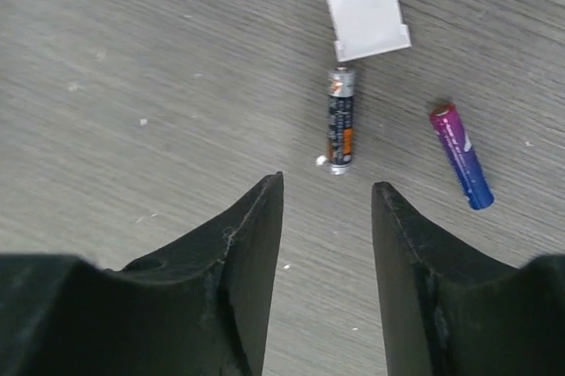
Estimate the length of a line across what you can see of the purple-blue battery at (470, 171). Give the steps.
True size ≈ 4.4 cm
Edge pixels: (440, 107), (487, 207)
Size in the image = √((487 - 440)² + (207 - 107)²) = 110 px
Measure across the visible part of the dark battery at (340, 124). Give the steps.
True size ≈ 4.0 cm
Edge pixels: (338, 167), (343, 67)
Size in the image = √((343 - 338)² + (167 - 67)²) = 100 px
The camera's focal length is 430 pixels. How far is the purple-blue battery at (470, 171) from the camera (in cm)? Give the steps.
Distance from the camera = focal length · true size / size in the image = 430 · 4.4 / 110 = 17.2 cm
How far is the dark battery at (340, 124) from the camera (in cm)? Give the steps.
Distance from the camera = focal length · true size / size in the image = 430 · 4.0 / 100 = 17.2 cm
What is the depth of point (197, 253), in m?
0.08
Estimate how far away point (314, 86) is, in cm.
17.0
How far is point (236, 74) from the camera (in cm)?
17.3
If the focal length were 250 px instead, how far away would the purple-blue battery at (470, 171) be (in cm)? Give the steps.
Distance from the camera = focal length · true size / size in the image = 250 · 4.4 / 110 = 10.0 cm
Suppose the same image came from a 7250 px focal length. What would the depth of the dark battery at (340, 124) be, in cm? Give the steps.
Distance from the camera = focal length · true size / size in the image = 7250 · 4.0 / 100 = 290.0 cm
